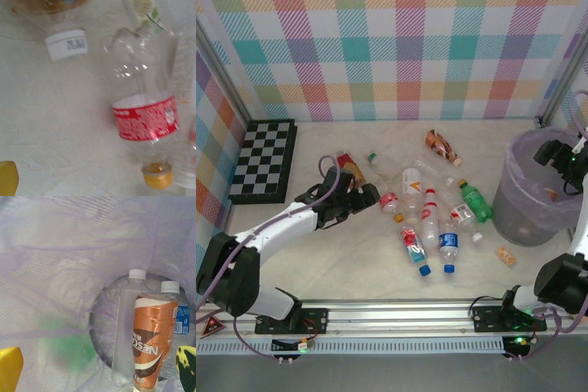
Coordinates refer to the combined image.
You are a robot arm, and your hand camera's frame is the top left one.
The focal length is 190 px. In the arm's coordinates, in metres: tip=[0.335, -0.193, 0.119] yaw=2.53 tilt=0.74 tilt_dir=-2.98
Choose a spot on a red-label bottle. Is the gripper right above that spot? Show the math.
Red-label bottle: at (146, 124)
Where the gripper would land: (50, 142)
Error right in the image ≈ 0.064 m
Error up in the image ≈ 0.017 m
Image right, in the arm's axes = (cos(yaw), sin(yaw)) = (cos(2.53), sin(2.53)) = (-0.819, 0.574)
Image up, in the arm's axes = (-sin(yaw), cos(yaw)) = (-0.574, -0.819)
Move = error right * image right + error up * image up = 0.064 * (-0.819, 0.574) + 0.017 * (-0.574, -0.819) = (-0.062, 0.023) m
Goal = tip + move = (0.335, -0.193) + (-0.062, 0.023) = (0.273, -0.170) m
Distance to move = sqrt((-0.062)^2 + 0.023^2) = 0.066 m
Lined up (within 0.02 m)? 0.066 >= 0.02, so no
